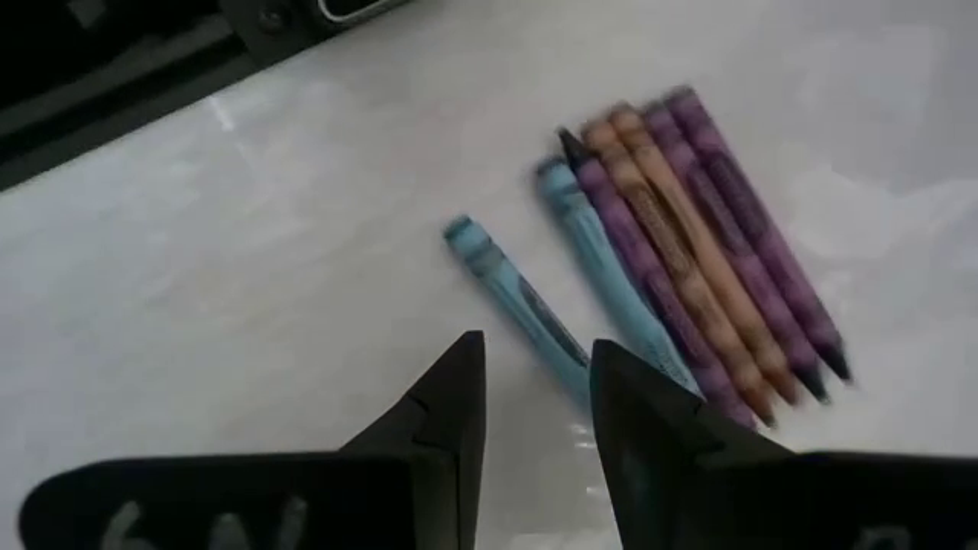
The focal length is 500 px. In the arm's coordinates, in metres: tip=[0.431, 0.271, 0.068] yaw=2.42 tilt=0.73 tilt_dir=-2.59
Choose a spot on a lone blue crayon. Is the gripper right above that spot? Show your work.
Lone blue crayon: pixel (515, 294)
Spot straight below the gripper: (521, 371)
Offset right in the image ≈ -0.002 m
Offset up in the image ≈ 0.019 m
Image right, in the arm's axes = (cos(yaw), sin(yaw)) = (cos(2.42), sin(2.42)) = (-0.751, 0.661)
Image up, in the arm's axes = (-sin(yaw), cos(yaw)) = (-0.661, -0.751)
Move = offset right * image right + offset up * image up = -0.002 * (-0.751, 0.661) + 0.019 * (-0.661, -0.751) = (-0.011, -0.016) m
Goal = tip + move = (0.431, 0.271) + (-0.011, -0.016) = (0.420, 0.255) m
Length of the move = sqrt((-0.011)^2 + (-0.016)^2) = 0.019 m
Lined up (within 0.02 m)? 0.019 < 0.02, so yes
